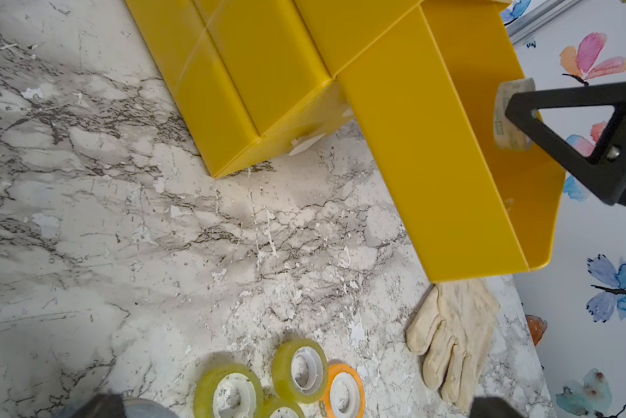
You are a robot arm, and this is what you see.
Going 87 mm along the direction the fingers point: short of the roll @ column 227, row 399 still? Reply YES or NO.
YES
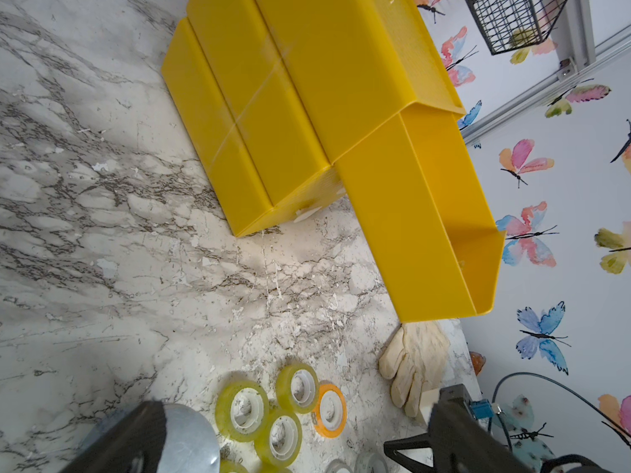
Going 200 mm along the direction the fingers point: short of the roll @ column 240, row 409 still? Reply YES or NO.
NO
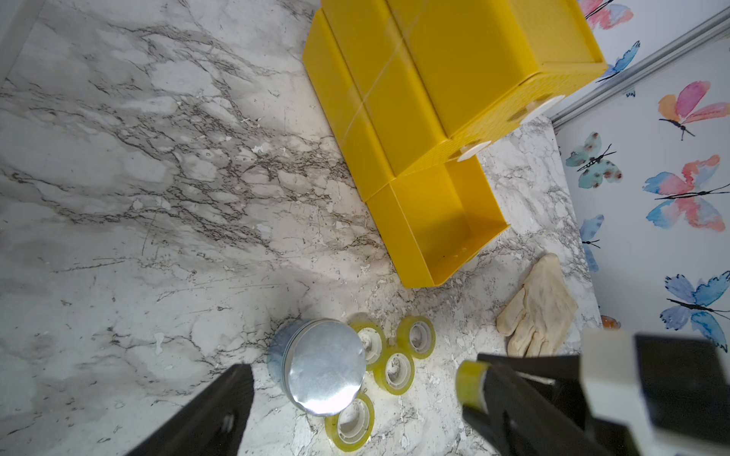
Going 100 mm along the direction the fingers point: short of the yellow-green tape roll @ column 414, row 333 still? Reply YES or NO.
YES
